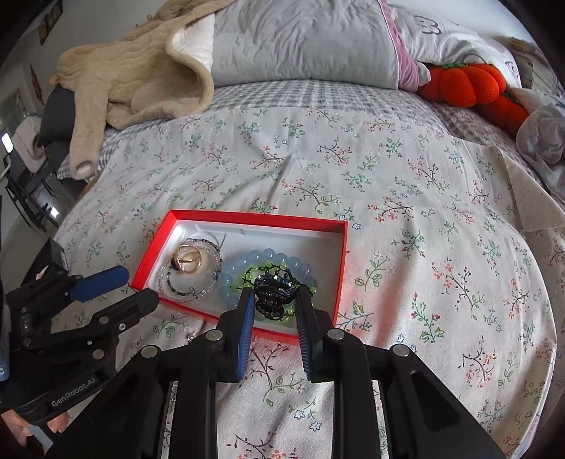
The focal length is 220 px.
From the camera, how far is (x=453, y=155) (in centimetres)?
26.5

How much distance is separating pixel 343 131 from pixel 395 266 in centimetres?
24.7

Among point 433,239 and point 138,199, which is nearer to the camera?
point 433,239

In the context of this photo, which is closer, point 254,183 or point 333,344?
point 333,344

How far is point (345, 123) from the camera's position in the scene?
32.5 cm

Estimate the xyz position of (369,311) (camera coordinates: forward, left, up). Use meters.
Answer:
(0.173, -0.083, -0.065)

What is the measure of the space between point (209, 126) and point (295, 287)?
15.84 inches

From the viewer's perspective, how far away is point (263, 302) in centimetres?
12.2

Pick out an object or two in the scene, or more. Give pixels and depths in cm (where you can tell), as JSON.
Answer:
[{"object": "red box", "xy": [340, 254], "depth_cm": 15.8}, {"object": "beige blanket", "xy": [141, 71]}, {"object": "dark sparkly jewel", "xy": [273, 293], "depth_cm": 12.0}, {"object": "earring", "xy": [191, 335]}, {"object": "thin beaded bracelet", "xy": [169, 282]}, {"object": "pale blue bead bracelet", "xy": [268, 254]}]

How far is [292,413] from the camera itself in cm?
13.0

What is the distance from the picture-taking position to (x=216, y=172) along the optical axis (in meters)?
0.35

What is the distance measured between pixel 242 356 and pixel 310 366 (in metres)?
0.03

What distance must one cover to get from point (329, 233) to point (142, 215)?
0.29 metres

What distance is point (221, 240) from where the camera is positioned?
0.667 feet

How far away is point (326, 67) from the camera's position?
45.8 cm

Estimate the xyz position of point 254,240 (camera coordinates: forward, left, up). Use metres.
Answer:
(0.193, 0.020, -0.002)

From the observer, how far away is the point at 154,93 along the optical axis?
578 millimetres

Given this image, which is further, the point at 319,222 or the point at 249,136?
the point at 249,136
